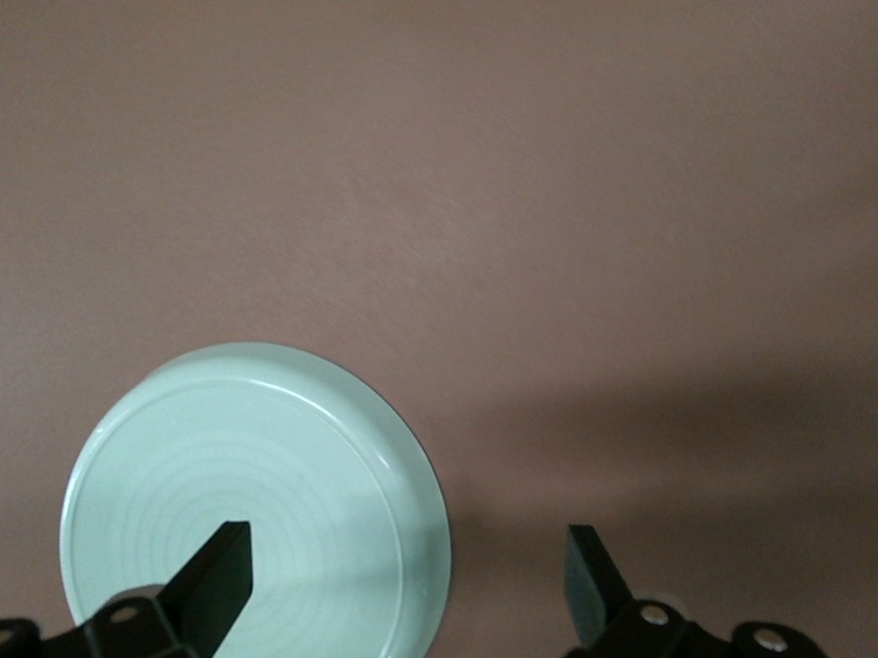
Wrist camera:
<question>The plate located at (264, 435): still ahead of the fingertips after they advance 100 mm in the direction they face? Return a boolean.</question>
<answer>False</answer>
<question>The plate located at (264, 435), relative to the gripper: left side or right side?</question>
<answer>Left</answer>
